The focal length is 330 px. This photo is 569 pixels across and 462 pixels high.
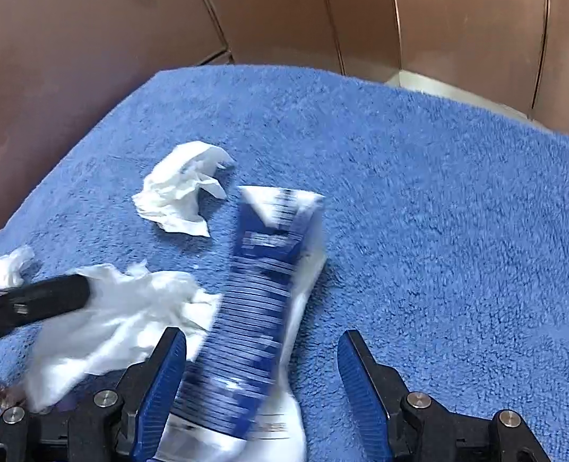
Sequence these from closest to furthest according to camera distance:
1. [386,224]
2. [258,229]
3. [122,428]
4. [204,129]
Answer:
[122,428] → [258,229] → [386,224] → [204,129]

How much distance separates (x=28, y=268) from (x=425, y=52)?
1.070 m

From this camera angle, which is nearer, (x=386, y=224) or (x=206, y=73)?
(x=386, y=224)

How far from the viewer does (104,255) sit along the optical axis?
0.727 ft

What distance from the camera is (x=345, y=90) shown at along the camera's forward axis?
259 millimetres

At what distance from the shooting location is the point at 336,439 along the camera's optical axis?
120 mm

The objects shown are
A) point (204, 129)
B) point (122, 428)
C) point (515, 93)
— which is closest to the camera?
point (122, 428)

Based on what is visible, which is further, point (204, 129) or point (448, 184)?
point (204, 129)

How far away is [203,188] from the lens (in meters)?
0.220

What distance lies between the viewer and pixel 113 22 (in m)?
0.358

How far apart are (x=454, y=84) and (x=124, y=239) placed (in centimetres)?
100.2

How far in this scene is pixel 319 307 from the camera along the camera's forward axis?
15.9cm

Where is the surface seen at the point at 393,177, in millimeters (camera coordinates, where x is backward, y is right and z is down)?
(-195, 68, -34)

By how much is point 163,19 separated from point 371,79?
64.7 centimetres

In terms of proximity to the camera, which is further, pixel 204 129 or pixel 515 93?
pixel 515 93

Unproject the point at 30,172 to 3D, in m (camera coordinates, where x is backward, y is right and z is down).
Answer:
(-0.374, -0.374, -0.094)

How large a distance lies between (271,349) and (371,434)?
0.053 metres

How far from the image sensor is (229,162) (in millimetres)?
229

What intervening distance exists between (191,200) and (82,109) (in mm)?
347

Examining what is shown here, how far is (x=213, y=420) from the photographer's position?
10.4 centimetres

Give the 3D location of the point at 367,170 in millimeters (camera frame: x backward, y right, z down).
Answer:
(-204, 53, -39)

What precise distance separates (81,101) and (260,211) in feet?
1.394

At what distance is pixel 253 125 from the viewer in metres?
0.263
